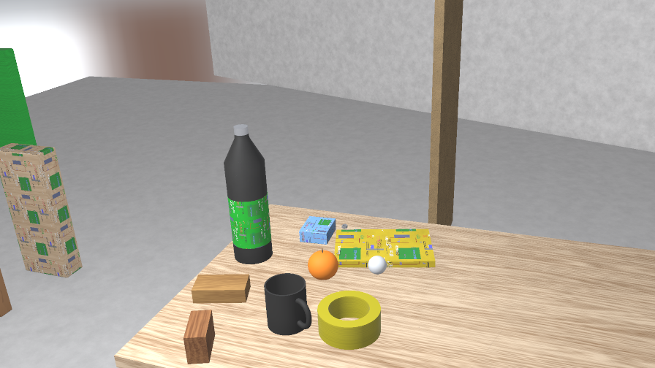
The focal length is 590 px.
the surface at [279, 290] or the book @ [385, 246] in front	The surface at [279, 290].
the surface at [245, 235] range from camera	1306 mm.
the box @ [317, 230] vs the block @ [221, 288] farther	The box.
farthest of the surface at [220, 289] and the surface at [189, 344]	The surface at [220, 289].
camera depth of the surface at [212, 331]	1077 mm.
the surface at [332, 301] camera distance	1105 mm.
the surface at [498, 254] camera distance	1333 mm.
